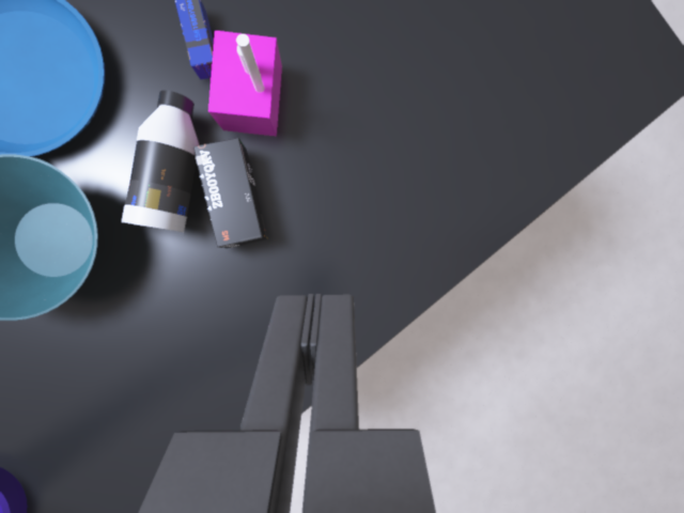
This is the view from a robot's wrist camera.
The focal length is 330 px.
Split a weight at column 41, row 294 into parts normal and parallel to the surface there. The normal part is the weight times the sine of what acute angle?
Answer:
36°
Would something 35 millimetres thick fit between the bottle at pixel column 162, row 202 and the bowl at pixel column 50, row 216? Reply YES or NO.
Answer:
NO
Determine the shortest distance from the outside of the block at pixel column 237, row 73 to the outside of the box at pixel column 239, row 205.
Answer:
17 millimetres
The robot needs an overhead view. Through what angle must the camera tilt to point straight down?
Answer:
4°
